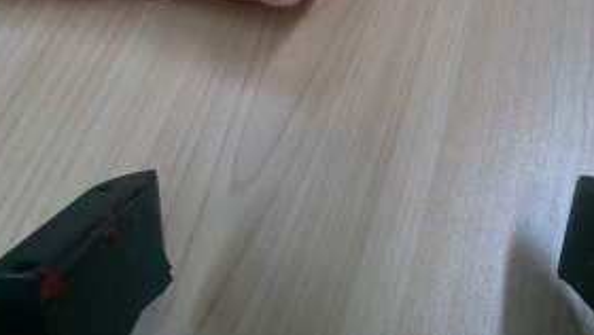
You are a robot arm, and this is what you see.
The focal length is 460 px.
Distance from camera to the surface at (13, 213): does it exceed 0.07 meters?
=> Yep.
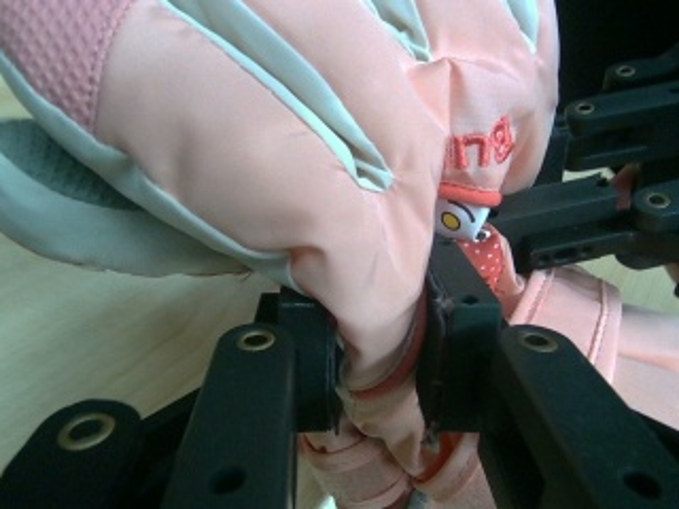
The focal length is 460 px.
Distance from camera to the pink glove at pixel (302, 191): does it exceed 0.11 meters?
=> Nope.
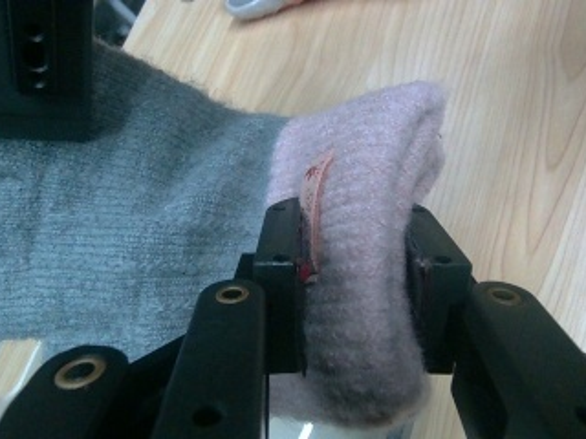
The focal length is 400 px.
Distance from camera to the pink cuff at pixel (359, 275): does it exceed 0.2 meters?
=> Nope.
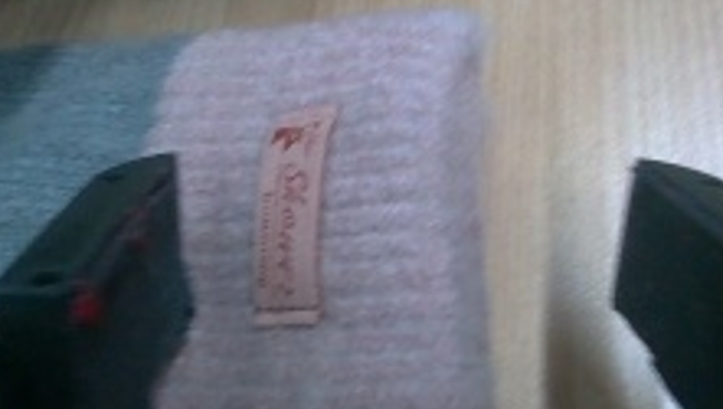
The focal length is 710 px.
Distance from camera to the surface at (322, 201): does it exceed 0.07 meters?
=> Yep.
